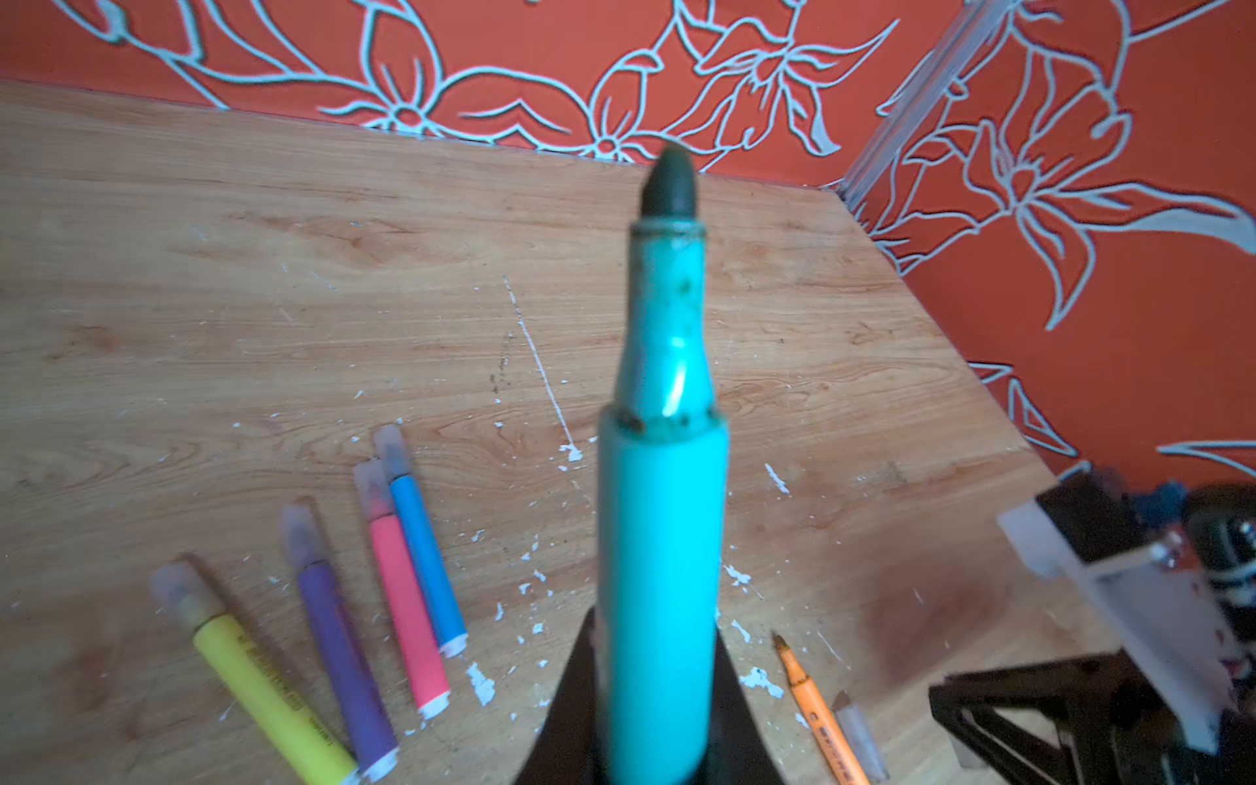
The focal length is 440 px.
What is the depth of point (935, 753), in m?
0.293
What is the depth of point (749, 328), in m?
0.473
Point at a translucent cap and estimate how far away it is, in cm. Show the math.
Position in the image: (180, 593)
Opposite edges: (160, 568), (206, 621)
Size in pixels = √((206 − 160)² + (621 − 568)²) = 70 px
Real size ≈ 3.2 cm
Distance from the camera = focal length × real size / size in pixels = 440 × 3.2 / 70 = 20.1 cm
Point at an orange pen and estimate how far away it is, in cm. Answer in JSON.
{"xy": [835, 748], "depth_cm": 26.7}
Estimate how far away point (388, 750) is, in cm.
20.4
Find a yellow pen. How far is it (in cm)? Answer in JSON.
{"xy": [303, 740], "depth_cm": 19.6}
